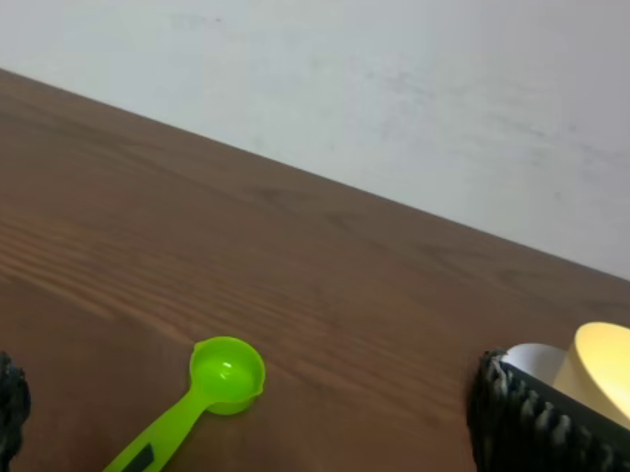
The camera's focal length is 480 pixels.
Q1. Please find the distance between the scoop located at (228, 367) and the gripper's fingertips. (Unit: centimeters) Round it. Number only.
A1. 22

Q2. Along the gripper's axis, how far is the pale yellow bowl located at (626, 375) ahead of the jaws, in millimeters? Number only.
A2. 178

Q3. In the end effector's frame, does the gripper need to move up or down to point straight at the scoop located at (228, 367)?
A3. down

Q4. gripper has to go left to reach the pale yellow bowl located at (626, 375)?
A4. no

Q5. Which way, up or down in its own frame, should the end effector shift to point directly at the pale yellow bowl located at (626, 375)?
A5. down

